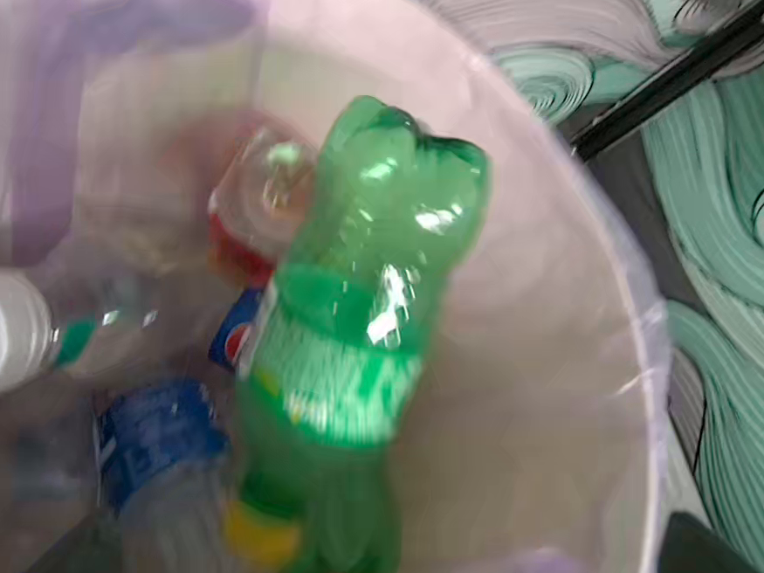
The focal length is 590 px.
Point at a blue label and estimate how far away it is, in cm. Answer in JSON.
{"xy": [161, 431], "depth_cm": 28.5}
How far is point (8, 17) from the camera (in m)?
0.171
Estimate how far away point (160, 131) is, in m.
0.280
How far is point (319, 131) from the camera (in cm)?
31.1
